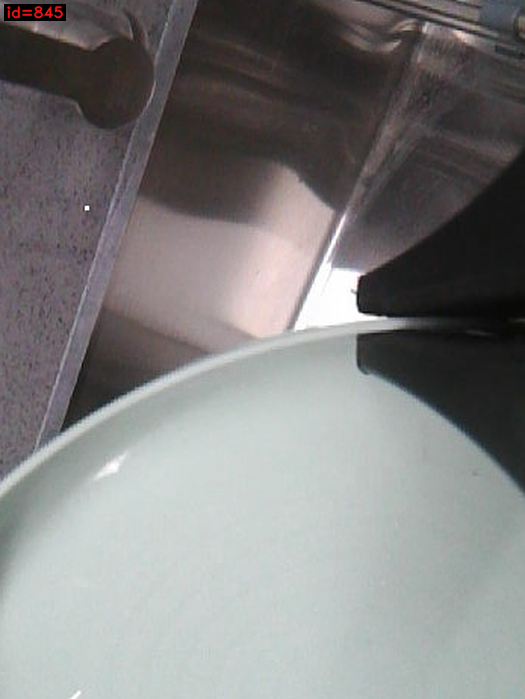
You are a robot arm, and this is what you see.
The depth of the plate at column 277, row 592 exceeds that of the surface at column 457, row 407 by 7.5 centimetres.
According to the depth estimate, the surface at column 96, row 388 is 42.8 centimetres from the camera.
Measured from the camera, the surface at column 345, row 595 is 16.2 centimetres away.
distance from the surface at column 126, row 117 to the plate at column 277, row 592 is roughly 24.2 centimetres
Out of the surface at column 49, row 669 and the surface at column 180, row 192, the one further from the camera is the surface at column 180, row 192.
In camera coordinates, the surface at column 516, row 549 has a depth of 15.6 centimetres.
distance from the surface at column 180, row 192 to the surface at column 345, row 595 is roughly 27.4 centimetres
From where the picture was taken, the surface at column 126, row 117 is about 33.3 centimetres away.
